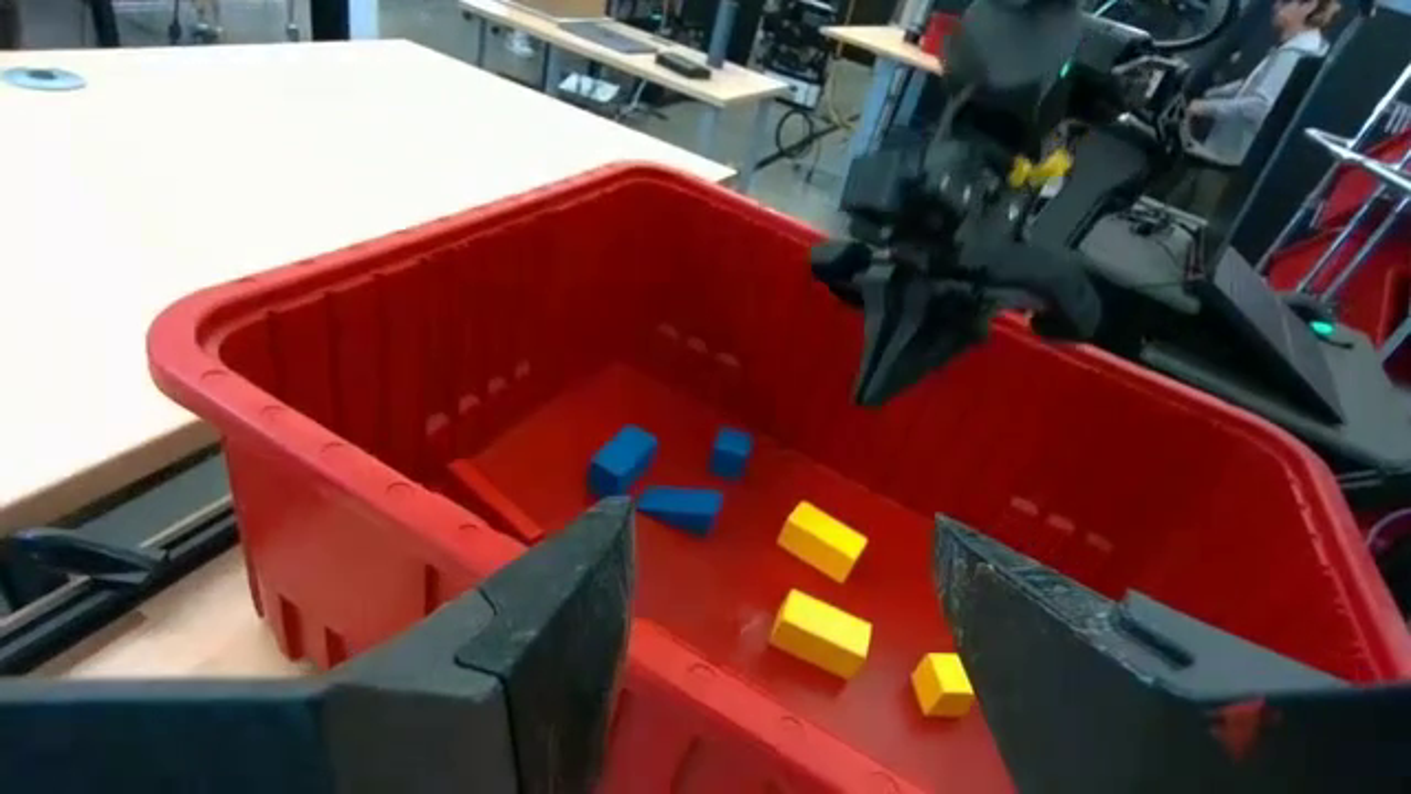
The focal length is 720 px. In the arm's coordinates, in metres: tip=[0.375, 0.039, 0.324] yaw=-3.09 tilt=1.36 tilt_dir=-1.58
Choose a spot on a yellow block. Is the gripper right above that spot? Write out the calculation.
Yellow block: at (816, 631)
Going straight down, the gripper lands: below the image
Gap right in the image ≈ 0.141 m
Gap up in the image ≈ 0.237 m
Image right, in the arm's axes = (cos(yaw), sin(yaw)) = (cos(-3.09), sin(-3.09)) = (-0.999, -0.052)
Image up, in the arm's axes = (-sin(yaw), cos(yaw)) = (0.052, -0.999)
Move = gap right × image right + gap up × image up = 0.141 × (-0.999, -0.052) + 0.237 × (0.052, -0.999) = (-0.129, -0.244) m
Target = tip + move = (0.375, 0.039) + (-0.129, -0.244) = (0.246, -0.205) m
Distance to move = √((-0.129)² + (-0.244)²) = 0.276 m
Lined up (within 0.02 m)? 0.276 ≥ 0.02, so no
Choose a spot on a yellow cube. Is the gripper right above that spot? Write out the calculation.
Yellow cube: at (938, 676)
Going straight down, the gripper lands: below the image
Gap right in the image ≈ 0.223 m
Gap up in the image ≈ 0.217 m
Image right, in the arm's axes = (cos(yaw), sin(yaw)) = (cos(-3.09), sin(-3.09)) = (-0.999, -0.052)
Image up, in the arm's axes = (-sin(yaw), cos(yaw)) = (0.052, -0.999)
Move = gap right × image right + gap up × image up = 0.223 × (-0.999, -0.052) + 0.217 × (0.052, -0.999) = (-0.211, -0.228) m
Target = tip + move = (0.375, 0.039) + (-0.211, -0.228) = (0.164, -0.189) m
Distance to move = √((-0.211)² + (-0.228)²) = 0.311 m
Lined up (within 0.02 m)? 0.311 ≥ 0.02, so no
